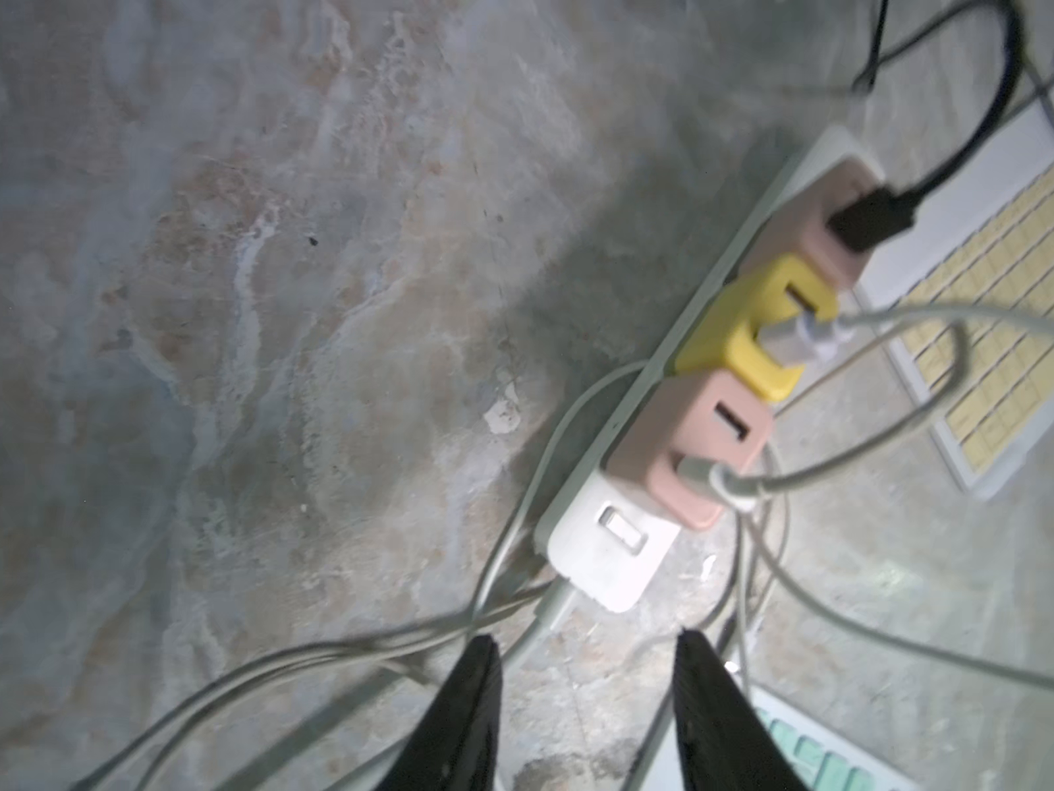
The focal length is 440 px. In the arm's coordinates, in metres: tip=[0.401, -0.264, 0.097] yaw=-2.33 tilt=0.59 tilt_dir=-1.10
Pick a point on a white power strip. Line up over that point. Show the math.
White power strip: pixel (604, 547)
Where the gripper would land: (536, 554)
Gap right in the image: about 0.020 m
Gap up in the image: about 0.008 m
Image right, in the arm's axes = (cos(yaw), sin(yaw)) = (cos(-2.33), sin(-2.33)) = (-0.688, -0.725)
Image up, in the arm's axes = (-sin(yaw), cos(yaw)) = (0.725, -0.688)
Move = gap right * image right + gap up * image up = 0.020 * (-0.688, -0.725) + 0.008 * (0.725, -0.688) = (-0.008, -0.020) m
Goal = tip + move = (0.401, -0.264) + (-0.008, -0.020) = (0.393, -0.284) m
Length of the move = sqrt((-0.008)^2 + (-0.020)^2) = 0.022 m
Already lined up (within 0.02 m)? 0.022 >= 0.02, so no
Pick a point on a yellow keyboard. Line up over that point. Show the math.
Yellow keyboard: pixel (1028, 287)
Where the gripper would land: (536, 554)
Gap right in the image: about 0.286 m
Gap up in the image: about 0.127 m
Image right, in the arm's axes = (cos(yaw), sin(yaw)) = (cos(-2.33), sin(-2.33)) = (-0.688, -0.725)
Image up, in the arm's axes = (-sin(yaw), cos(yaw)) = (0.725, -0.688)
Move = gap right * image right + gap up * image up = 0.286 * (-0.688, -0.725) + 0.127 * (0.725, -0.688) = (-0.105, -0.295) m
Goal = tip + move = (0.401, -0.264) + (-0.105, -0.295) = (0.296, -0.559) m
Length of the move = sqrt((-0.105)^2 + (-0.295)^2) = 0.313 m
Already lined up (within 0.02 m)? 0.313 >= 0.02, so no
